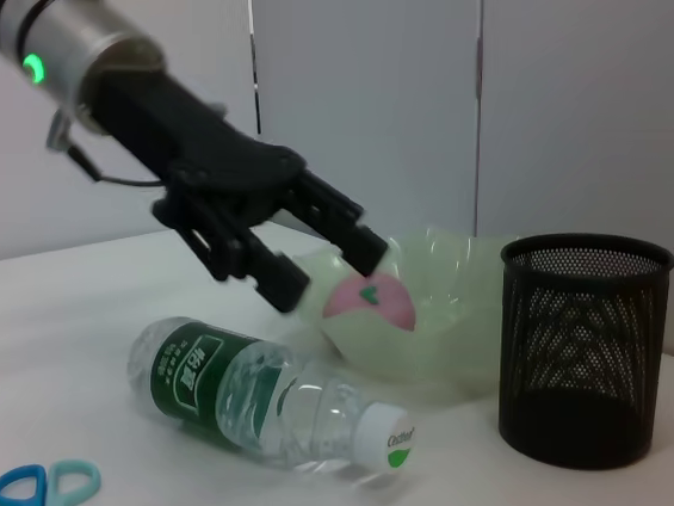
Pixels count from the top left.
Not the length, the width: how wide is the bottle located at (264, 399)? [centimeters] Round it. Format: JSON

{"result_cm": 6}

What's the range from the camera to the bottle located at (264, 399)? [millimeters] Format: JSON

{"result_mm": 365}

